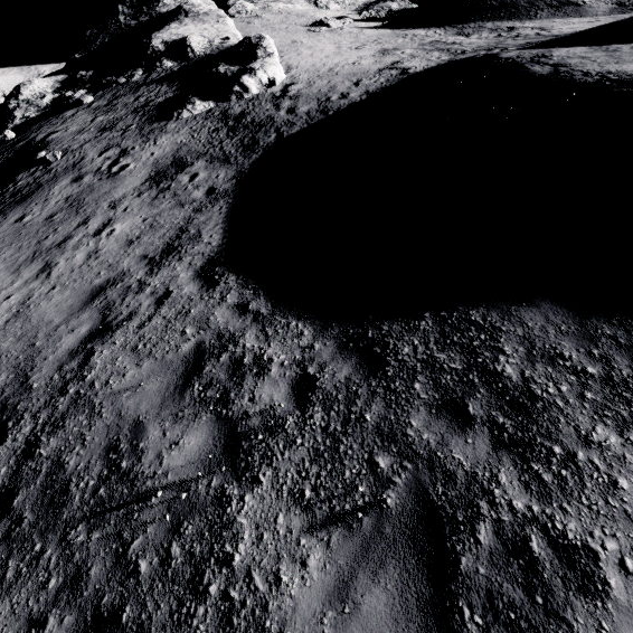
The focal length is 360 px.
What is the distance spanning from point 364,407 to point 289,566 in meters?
1.83

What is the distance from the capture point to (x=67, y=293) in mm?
8446

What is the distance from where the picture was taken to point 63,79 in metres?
30.5

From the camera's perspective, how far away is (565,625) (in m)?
2.84

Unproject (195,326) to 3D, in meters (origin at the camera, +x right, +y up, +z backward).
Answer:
(-2.21, -0.16, -6.55)

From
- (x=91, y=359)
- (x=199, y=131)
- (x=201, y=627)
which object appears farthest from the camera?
(x=199, y=131)

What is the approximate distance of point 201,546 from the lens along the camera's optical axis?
384 cm

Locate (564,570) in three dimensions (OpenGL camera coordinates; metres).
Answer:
(2.06, -2.11, -3.05)

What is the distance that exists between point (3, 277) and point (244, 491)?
1001 centimetres

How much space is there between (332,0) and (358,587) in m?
61.1

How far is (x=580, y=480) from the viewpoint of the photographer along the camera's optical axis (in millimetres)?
3441

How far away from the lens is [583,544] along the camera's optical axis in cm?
313

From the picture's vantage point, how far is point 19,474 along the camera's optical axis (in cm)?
506

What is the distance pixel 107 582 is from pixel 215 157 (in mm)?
13998

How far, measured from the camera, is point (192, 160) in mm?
14408

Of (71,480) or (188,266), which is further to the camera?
(188,266)

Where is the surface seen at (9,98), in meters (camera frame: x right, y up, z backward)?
(-25.25, 17.93, -28.95)

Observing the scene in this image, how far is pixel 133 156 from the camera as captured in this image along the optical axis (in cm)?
1610

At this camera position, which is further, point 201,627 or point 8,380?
point 8,380

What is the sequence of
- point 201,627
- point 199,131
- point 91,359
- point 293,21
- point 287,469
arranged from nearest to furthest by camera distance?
point 201,627 < point 287,469 < point 91,359 < point 199,131 < point 293,21

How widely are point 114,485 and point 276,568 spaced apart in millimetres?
2399

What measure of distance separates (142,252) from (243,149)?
23.9 feet
